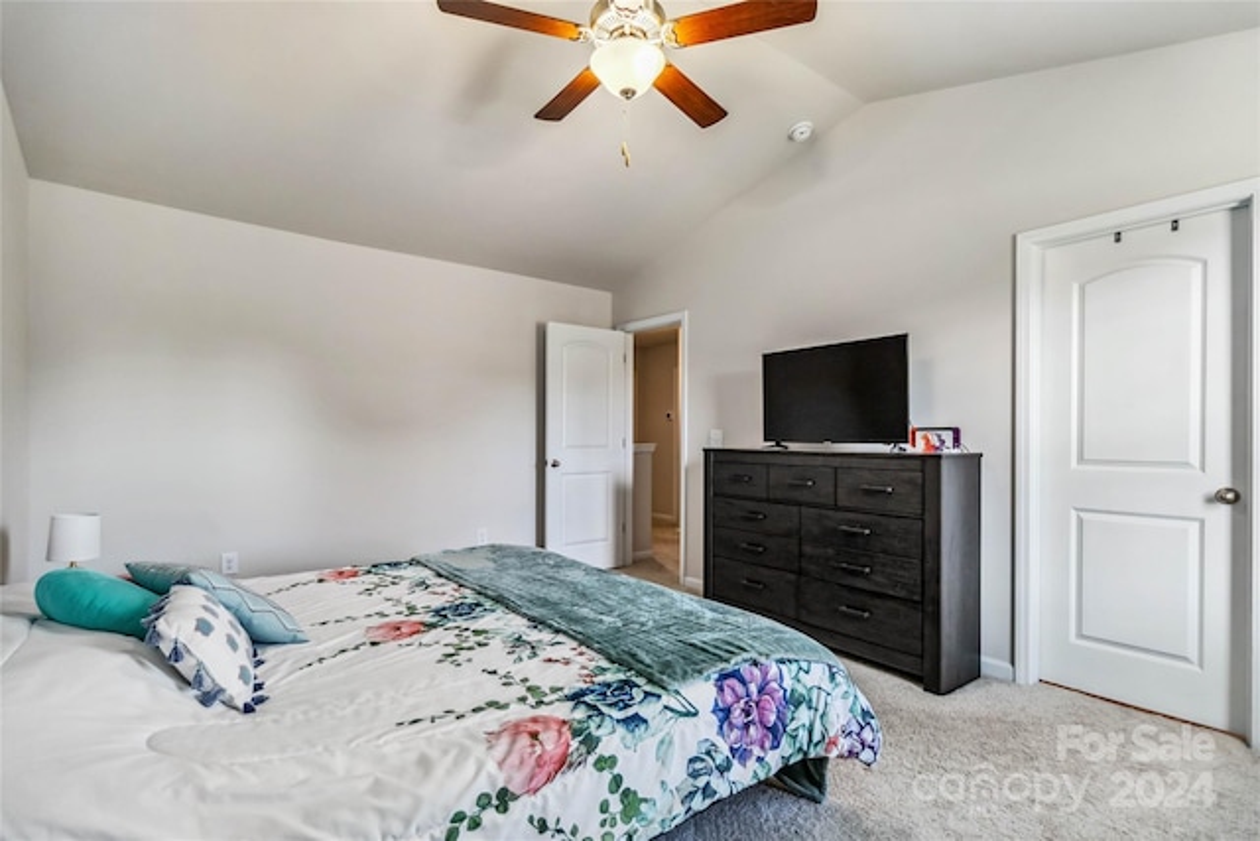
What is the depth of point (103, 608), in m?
1.33
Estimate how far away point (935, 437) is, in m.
2.82
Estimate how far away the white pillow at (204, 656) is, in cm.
122.1
